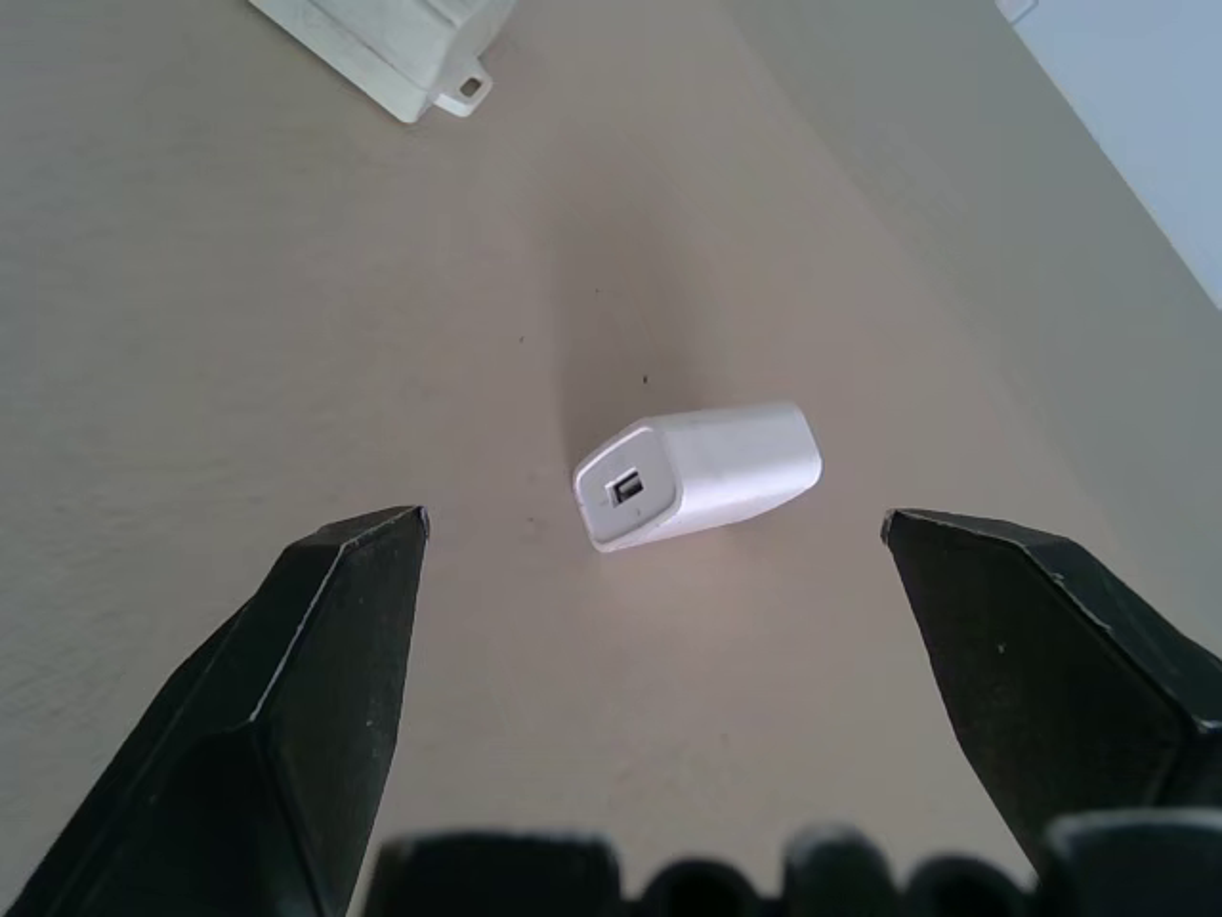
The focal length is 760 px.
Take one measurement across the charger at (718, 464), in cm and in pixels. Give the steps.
Physical size ~ 6.3 cm
Opposite edges: (575, 498), (816, 441)
Size in the image = sqrt((816 - 575)**2 + (498 - 441)**2) = 248 px
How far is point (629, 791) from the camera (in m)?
0.175
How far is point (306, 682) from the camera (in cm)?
6.5
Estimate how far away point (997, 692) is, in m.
0.078
